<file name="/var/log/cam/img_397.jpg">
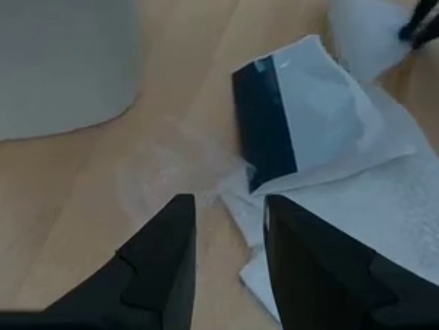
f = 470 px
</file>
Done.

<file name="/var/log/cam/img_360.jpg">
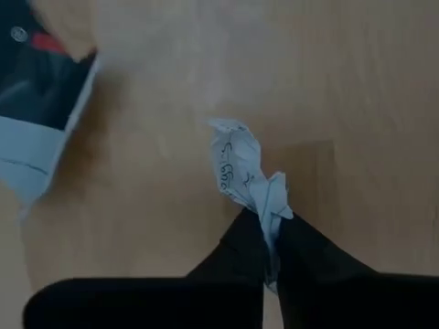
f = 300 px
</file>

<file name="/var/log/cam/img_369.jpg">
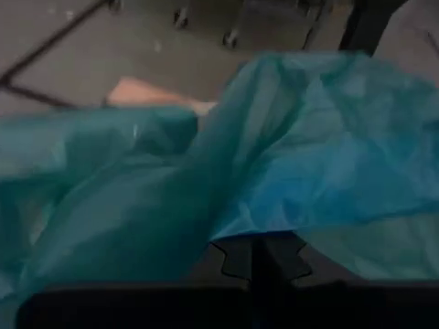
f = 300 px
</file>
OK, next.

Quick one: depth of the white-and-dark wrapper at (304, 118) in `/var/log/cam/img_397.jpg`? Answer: roughly 26.2 cm
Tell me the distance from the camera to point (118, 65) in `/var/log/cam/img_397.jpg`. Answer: roughly 25.1 cm
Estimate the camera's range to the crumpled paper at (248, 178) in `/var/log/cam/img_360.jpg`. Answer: roughly 9.8 cm
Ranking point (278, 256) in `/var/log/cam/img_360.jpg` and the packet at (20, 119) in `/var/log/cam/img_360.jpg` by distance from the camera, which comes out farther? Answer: the packet at (20, 119) in `/var/log/cam/img_360.jpg`
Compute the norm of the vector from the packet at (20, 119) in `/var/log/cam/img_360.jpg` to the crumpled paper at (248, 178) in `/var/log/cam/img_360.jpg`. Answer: roughly 9.3 cm
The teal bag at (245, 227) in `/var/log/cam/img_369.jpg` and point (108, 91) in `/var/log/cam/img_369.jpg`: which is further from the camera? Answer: point (108, 91) in `/var/log/cam/img_369.jpg`
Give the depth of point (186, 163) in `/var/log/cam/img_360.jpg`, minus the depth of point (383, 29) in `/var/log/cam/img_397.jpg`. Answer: -20.5 cm
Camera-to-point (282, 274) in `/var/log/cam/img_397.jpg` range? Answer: roughly 9.4 cm
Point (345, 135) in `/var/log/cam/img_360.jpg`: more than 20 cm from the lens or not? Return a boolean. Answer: false
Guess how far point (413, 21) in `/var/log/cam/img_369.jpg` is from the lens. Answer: roughly 385.1 cm
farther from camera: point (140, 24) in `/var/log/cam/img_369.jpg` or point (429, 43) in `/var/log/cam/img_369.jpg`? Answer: point (429, 43) in `/var/log/cam/img_369.jpg`
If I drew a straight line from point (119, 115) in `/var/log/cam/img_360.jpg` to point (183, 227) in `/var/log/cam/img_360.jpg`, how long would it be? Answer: roughly 5.2 cm
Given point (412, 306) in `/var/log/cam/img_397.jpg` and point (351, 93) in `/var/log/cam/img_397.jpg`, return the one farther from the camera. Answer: point (351, 93) in `/var/log/cam/img_397.jpg`
